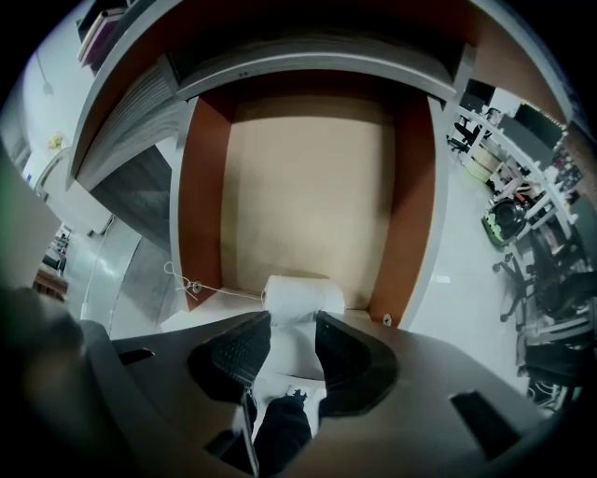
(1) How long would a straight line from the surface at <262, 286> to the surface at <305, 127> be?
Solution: roughly 17.1 centimeters
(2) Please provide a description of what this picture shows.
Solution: A wide-angle view shows a gripper with black fingers at a white cylindrical object on the near edge of an open, empty drawer with reddish-brown sides, with office chairs and desks in the background.
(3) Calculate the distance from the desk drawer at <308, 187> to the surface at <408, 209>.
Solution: Close to 8.9 centimeters.
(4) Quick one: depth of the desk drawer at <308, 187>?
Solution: That's 12.6 centimeters.
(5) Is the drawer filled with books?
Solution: No, it is empty.
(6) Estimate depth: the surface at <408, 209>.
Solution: Estimated at 9.4 centimeters.
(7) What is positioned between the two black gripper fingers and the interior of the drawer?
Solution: A white, roll-shaped object.
